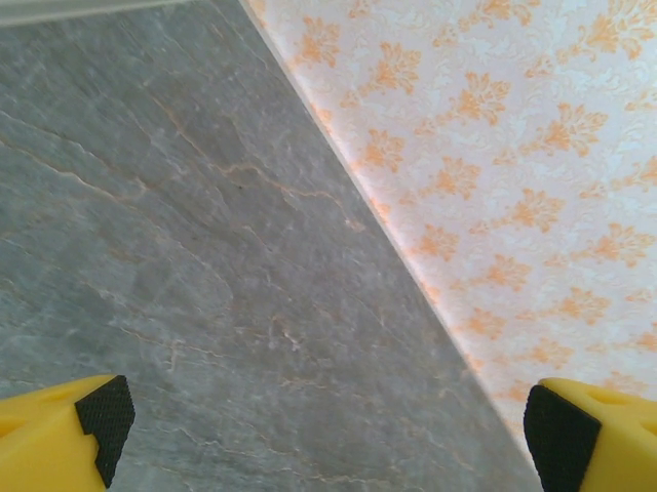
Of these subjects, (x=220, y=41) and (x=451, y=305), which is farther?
(x=451, y=305)

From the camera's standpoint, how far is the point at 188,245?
29.9 centimetres

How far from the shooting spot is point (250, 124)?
387mm

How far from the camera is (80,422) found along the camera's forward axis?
3.05 inches

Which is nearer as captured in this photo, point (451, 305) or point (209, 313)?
point (209, 313)

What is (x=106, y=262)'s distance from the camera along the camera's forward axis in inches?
9.93

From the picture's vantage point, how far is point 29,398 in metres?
0.078

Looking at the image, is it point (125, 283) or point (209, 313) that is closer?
point (125, 283)

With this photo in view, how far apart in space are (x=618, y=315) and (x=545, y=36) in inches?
13.15

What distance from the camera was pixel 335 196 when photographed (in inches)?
17.88

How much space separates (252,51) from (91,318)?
12.37 inches

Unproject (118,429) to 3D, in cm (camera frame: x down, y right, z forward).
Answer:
(4.2, -4.7, 9.1)

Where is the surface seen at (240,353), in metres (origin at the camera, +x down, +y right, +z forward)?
(0.080, -0.063, 0.305)

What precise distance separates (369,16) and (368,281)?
0.283 meters

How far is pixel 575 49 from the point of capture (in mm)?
365

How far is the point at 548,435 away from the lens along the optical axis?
0.084 m

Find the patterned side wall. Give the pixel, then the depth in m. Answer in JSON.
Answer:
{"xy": [513, 154], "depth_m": 0.435}

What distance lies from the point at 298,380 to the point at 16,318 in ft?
0.668
